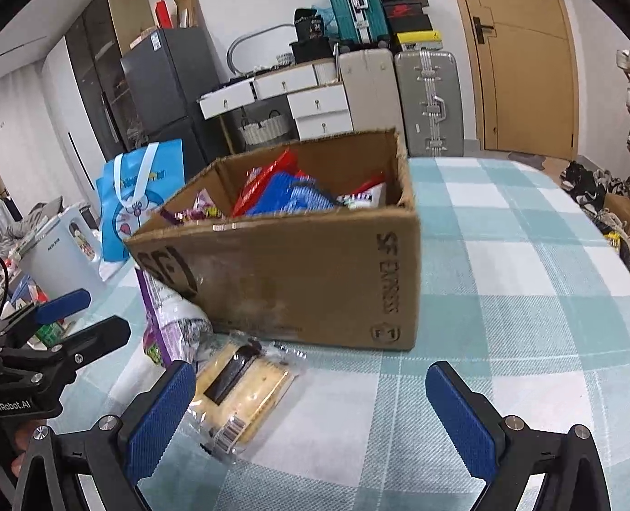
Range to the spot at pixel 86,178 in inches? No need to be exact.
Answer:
About 109 inches.
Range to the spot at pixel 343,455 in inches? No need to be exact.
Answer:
About 5 inches.
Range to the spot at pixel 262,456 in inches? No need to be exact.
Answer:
About 6 inches.
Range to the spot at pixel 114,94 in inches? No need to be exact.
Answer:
About 83 inches.
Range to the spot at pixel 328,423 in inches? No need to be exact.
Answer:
About 6 inches.
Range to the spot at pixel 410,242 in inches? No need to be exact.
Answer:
About 5 inches.
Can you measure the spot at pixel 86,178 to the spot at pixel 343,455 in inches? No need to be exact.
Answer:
About 167 inches.
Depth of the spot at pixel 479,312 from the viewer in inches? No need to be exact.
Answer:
About 8 inches.
